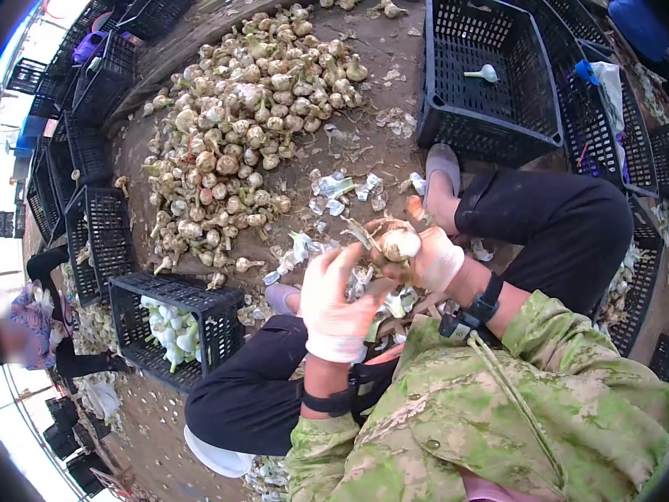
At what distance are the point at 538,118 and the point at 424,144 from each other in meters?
0.305

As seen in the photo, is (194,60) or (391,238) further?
(194,60)

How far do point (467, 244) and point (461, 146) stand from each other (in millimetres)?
253

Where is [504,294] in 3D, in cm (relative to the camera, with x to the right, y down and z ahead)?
(21.4, 5.5, 26.8)

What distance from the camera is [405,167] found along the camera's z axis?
2.051ft

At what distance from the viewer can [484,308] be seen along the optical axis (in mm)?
276

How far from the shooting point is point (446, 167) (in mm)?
529

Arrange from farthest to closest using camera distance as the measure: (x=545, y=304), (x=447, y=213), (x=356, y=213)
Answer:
(x=356, y=213), (x=447, y=213), (x=545, y=304)

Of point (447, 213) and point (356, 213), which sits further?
point (356, 213)

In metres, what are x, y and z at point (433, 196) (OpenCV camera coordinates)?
(0.217, -0.120, 0.526)

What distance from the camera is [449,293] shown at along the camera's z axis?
1.002 ft

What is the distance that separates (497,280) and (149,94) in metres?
1.465

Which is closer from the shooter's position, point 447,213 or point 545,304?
point 545,304

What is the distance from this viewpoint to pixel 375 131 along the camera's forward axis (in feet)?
2.054

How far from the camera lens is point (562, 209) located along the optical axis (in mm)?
233

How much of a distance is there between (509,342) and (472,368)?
2.97 inches

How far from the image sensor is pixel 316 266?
0.288 metres

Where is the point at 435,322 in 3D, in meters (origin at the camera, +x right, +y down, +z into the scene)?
(0.162, 0.116, 0.381)

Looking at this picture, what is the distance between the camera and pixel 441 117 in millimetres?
414

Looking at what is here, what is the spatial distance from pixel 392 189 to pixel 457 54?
1.609 feet

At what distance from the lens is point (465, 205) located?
0.434 m

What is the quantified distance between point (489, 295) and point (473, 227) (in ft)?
0.628

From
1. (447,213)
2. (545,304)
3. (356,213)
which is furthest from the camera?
(356,213)
